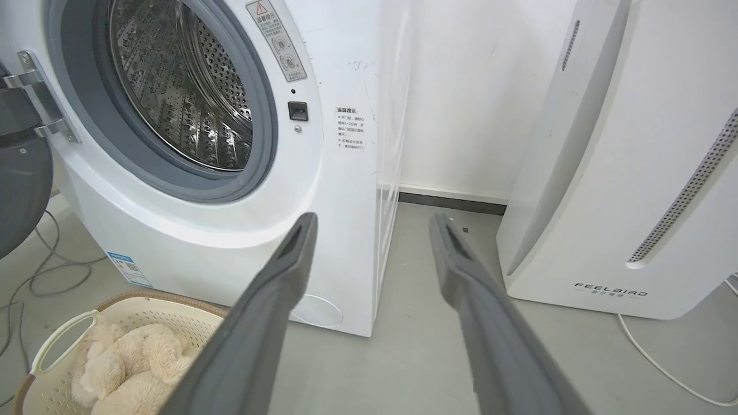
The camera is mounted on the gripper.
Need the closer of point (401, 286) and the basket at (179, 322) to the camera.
The basket at (179, 322)
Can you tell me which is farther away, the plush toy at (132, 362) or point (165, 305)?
Point (165, 305)
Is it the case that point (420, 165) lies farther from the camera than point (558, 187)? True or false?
True
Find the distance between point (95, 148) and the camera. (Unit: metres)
Approx. 0.453m
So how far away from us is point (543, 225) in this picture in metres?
Approx. 0.561m
